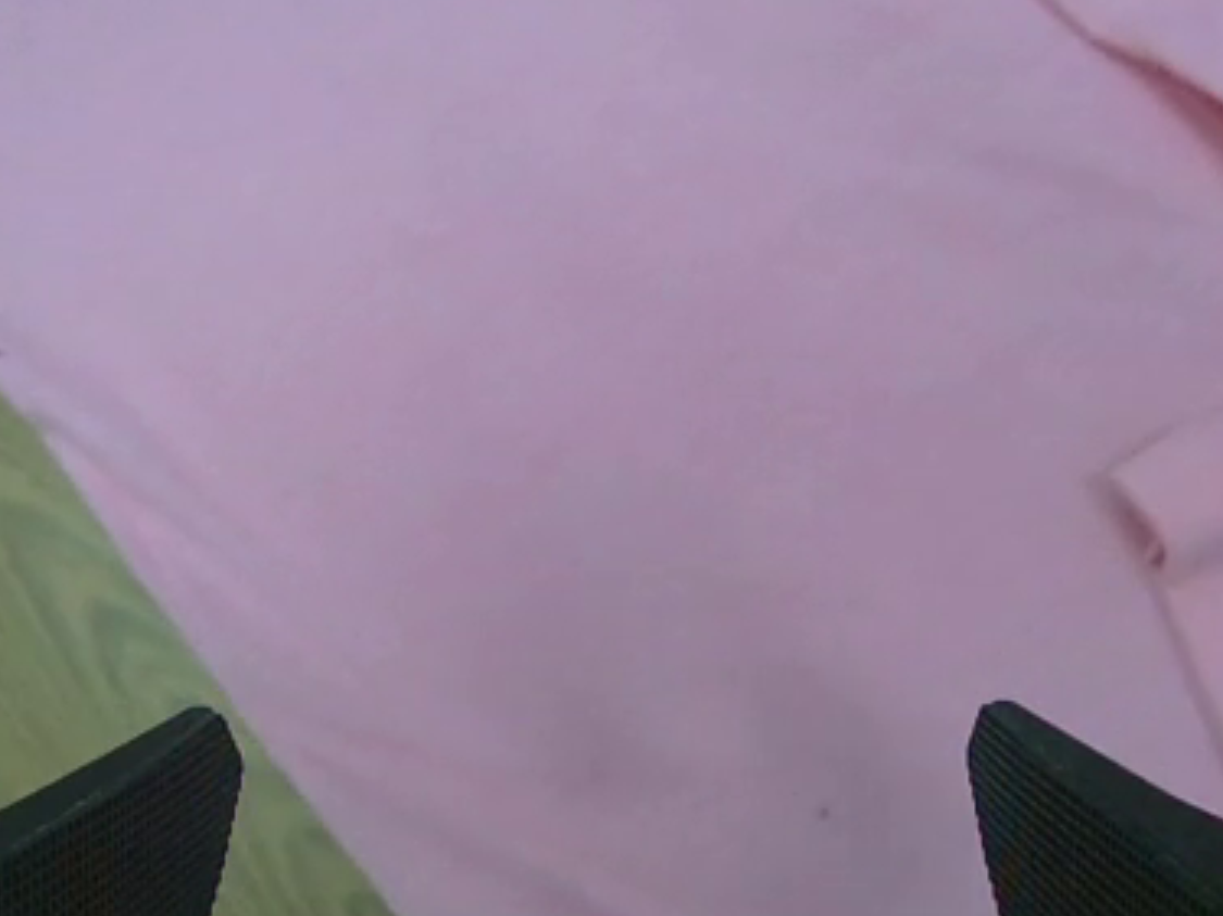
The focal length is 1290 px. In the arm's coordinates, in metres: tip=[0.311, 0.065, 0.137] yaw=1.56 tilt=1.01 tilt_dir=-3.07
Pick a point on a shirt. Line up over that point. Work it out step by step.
Shirt: pixel (670, 402)
Spot straight below the gripper: (695, 740)
Gap right in the picture ≈ -0.004 m
Gap up in the picture ≈ 0.071 m
Picture right, in the arm's axes = (cos(yaw), sin(yaw)) = (cos(1.56), sin(1.56)) = (0.011, 1.000)
Picture up, in the arm's axes = (-sin(yaw), cos(yaw)) = (-1.000, 0.011)
Move = gap right × picture right + gap up × picture up = -0.004 × (0.011, 1.000) + 0.071 × (-1.000, 0.011) = (-0.071, -0.003) m
New position = tip + move = (0.311, 0.065) + (-0.071, -0.003) = (0.240, 0.062) m
Length of the move = √((-0.071)² + (-0.003)²) = 0.071 m
Lined up before the move (within 0.02 m)? 0.071 ≥ 0.02, so no
